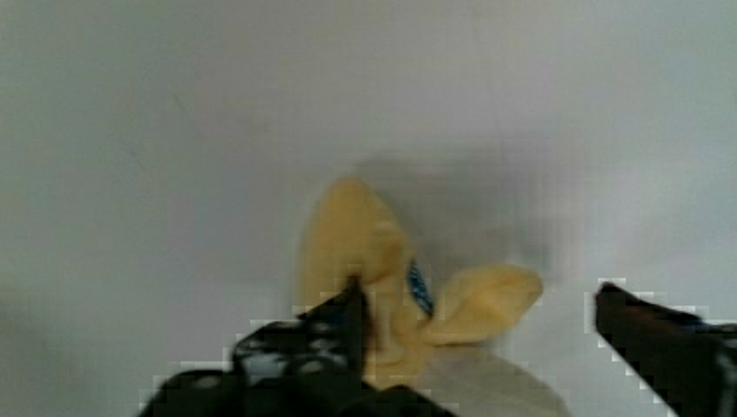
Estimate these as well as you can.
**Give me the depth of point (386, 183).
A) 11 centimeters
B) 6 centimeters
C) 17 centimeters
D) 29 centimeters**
C)

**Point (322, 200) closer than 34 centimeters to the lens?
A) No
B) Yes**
B)

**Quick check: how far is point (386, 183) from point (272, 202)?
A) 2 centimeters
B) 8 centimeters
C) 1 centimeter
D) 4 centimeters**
D)

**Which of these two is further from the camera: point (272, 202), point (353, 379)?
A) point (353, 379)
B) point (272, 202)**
B)

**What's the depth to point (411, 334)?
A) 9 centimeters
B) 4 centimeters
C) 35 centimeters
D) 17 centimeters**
D)

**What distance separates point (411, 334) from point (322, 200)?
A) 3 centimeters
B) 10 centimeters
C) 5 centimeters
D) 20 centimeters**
C)

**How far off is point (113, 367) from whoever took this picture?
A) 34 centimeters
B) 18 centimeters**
B)

